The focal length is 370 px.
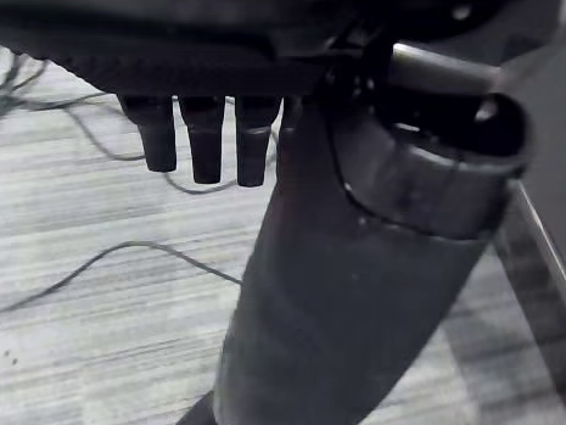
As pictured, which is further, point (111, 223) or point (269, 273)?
point (111, 223)

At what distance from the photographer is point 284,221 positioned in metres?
0.07

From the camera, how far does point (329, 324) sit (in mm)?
90

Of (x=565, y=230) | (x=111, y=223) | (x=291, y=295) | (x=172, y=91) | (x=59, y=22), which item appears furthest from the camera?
(x=111, y=223)

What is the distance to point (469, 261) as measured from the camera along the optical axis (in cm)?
6.3

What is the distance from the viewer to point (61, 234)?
0.61 m

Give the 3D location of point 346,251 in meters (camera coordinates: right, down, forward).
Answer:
(0.011, 0.007, 0.065)

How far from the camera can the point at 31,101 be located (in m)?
0.70

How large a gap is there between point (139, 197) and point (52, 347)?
27.2 centimetres

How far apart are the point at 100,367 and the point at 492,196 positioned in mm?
628

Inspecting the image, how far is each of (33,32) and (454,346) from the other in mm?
682

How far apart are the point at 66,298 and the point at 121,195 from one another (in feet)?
0.64

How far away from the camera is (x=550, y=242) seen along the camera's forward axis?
42.1cm

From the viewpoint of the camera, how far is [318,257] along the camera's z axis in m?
0.07

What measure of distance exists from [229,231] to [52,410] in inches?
14.62

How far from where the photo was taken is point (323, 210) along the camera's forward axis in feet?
0.21

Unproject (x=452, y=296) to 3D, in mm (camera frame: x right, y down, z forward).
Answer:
(30, 15, 67)

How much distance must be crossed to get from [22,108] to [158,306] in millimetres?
477

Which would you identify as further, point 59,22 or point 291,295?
point 291,295

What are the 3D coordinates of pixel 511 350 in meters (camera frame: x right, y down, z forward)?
(0.366, 0.221, 0.616)

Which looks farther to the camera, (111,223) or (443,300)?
(111,223)

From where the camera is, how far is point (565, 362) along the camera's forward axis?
2.026 ft

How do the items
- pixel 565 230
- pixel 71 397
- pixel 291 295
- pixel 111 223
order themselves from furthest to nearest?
pixel 111 223 > pixel 71 397 > pixel 565 230 > pixel 291 295
